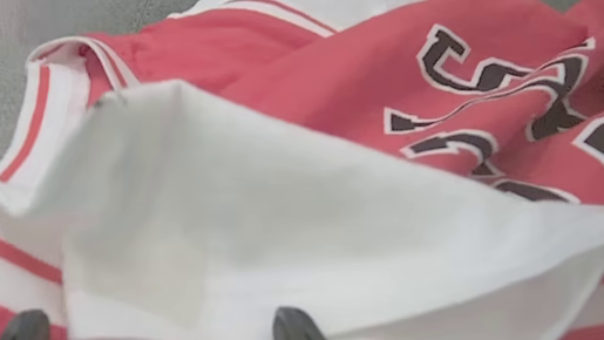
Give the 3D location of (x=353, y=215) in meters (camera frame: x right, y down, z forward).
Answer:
(0.010, 0.009, 0.119)

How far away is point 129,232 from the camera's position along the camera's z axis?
0.353 feet

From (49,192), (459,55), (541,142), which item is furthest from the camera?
(459,55)

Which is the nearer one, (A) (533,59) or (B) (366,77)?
(B) (366,77)

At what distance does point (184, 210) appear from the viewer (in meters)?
0.11

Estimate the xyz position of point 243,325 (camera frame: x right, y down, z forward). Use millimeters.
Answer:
(-10, 28, 104)

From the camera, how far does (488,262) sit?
113 millimetres

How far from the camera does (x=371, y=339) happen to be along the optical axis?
0.347 feet

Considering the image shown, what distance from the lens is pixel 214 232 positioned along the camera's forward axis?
0.370 ft

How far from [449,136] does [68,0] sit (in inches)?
15.81

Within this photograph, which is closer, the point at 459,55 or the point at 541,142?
the point at 541,142

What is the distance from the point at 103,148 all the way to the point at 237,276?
3.6 cm

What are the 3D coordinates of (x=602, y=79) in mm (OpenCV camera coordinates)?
(92, -27, 214)

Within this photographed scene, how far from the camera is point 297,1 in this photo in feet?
0.90

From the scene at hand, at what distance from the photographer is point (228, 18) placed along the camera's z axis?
250 millimetres

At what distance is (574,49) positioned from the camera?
21.6 cm

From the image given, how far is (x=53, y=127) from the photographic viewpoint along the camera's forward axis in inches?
6.63

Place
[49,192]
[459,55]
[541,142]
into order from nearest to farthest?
1. [49,192]
2. [541,142]
3. [459,55]

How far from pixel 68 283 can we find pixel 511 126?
12.8 cm

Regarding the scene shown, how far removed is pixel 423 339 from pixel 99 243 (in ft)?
0.20

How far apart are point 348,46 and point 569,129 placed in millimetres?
69

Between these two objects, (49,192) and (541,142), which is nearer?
(49,192)

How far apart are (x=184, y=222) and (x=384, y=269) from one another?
0.129 ft
